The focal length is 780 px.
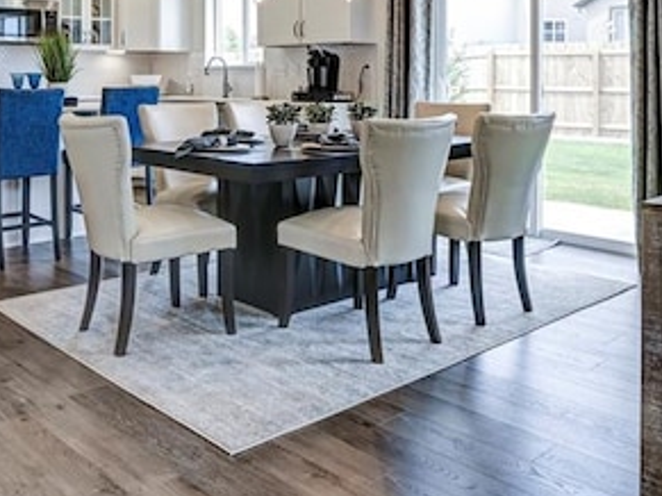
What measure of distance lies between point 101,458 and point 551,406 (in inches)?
60.8

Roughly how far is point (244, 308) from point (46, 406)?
1335mm

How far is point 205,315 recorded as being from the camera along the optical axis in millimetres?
3718

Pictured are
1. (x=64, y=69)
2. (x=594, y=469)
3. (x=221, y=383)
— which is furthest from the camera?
(x=64, y=69)

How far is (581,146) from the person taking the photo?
18.4ft

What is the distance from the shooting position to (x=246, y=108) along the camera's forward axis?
5.21m

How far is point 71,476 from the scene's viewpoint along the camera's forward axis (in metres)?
2.23

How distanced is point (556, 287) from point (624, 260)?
1019mm

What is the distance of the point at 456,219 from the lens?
370cm

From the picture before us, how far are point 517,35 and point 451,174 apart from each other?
5.22ft

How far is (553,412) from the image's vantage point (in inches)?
113

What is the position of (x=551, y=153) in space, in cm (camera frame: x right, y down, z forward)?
(152, -68, 575)

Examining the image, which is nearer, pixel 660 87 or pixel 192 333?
pixel 192 333

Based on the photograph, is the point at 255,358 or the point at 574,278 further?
the point at 574,278

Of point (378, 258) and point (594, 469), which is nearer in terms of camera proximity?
point (594, 469)

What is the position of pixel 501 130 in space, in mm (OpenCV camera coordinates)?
(724, -517, 3511)

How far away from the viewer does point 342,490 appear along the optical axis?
7.45 ft

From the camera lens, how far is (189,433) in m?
2.54

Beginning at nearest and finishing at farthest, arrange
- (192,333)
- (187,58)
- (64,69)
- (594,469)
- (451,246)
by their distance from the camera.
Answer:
(594,469) < (192,333) < (451,246) < (64,69) < (187,58)

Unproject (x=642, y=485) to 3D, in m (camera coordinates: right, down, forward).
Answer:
(0.57, 0.44, 1.65)

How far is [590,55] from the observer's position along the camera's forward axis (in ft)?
17.7

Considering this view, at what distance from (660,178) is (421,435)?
292cm

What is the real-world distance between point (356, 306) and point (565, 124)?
2517mm
